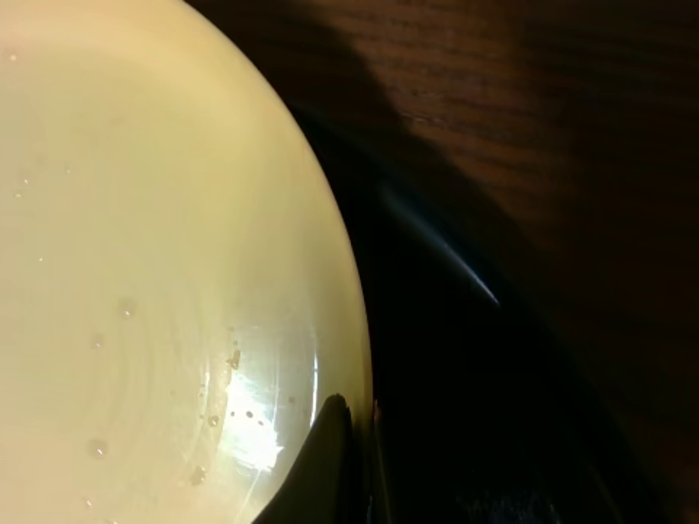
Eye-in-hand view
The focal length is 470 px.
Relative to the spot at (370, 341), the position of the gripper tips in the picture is lower.
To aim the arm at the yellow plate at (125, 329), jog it 2.3 inches to the left and 0.1 inches up.
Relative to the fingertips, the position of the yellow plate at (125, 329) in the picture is higher.
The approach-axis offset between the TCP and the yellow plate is 1.3 inches.
